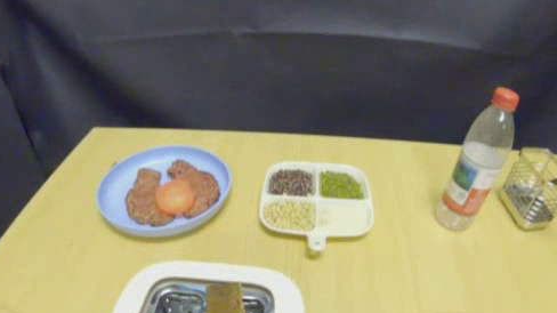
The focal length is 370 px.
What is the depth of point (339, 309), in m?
0.39
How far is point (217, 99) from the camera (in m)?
0.78
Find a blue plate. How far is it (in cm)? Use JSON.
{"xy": [160, 157], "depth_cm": 61.5}
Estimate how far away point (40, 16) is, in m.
0.63
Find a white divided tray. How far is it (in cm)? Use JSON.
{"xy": [342, 216], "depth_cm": 49.7}
